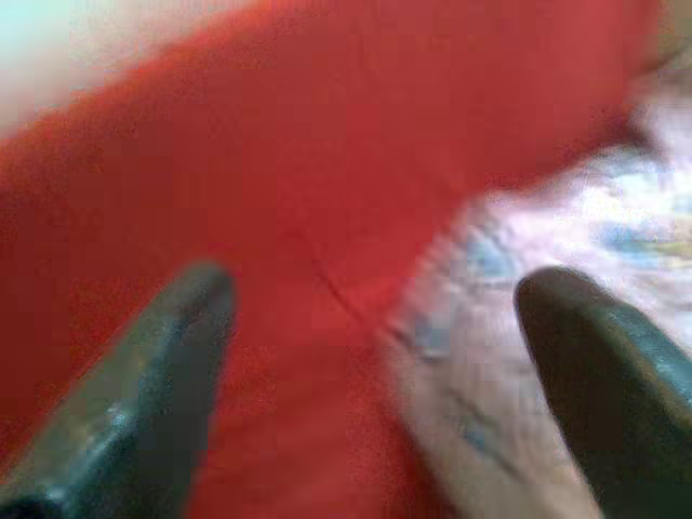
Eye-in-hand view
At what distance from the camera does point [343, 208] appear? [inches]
15.1 inches.
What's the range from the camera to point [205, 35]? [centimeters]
28.3 centimeters.
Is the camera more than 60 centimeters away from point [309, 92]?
No.
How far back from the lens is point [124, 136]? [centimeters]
27.0 centimeters.
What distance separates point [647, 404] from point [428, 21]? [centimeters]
38.2 centimeters.
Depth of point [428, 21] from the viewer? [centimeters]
37.0 centimeters.
